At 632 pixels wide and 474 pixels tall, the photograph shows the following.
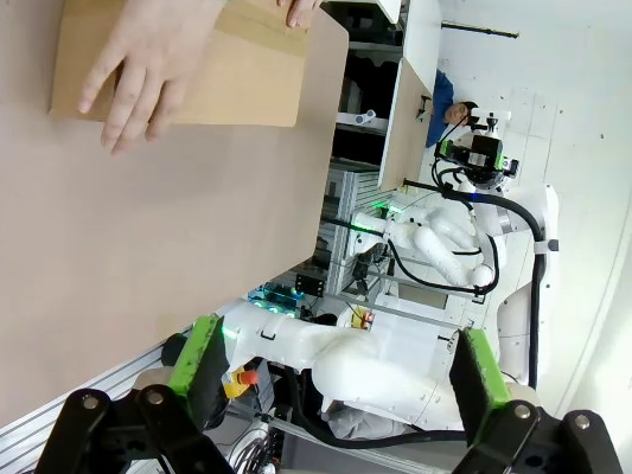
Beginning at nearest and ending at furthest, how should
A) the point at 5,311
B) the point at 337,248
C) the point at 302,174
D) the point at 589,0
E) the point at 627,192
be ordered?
the point at 5,311
the point at 302,174
the point at 337,248
the point at 589,0
the point at 627,192

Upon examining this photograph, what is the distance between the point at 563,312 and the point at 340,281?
8.434ft

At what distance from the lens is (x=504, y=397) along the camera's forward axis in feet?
0.320

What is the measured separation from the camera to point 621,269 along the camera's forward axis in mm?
3036

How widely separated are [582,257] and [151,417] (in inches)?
156.03

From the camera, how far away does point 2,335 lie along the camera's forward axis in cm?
34.7

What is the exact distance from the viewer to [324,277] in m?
2.110

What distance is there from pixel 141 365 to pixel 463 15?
3.682 meters

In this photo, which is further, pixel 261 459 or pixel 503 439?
pixel 261 459

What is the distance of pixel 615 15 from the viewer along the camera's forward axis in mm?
2452

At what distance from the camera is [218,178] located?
66.0 centimetres

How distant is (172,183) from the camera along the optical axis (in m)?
0.560

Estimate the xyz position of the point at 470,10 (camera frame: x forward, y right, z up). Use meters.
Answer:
(3.230, 1.353, 1.967)

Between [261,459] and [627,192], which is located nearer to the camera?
[261,459]

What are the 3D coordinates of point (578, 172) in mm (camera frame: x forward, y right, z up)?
(3151, 2216, 531)

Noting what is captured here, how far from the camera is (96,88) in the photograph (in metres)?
0.284

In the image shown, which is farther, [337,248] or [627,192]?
[627,192]

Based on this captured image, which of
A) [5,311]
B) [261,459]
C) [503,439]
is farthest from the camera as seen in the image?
[261,459]

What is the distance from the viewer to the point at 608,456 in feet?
0.240

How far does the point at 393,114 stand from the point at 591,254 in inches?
103.44

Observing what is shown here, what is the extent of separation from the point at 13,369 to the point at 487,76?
3.740 meters

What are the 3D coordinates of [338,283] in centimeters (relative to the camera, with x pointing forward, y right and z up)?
(201.9, 10.6, -22.1)

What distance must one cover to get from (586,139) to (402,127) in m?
2.195
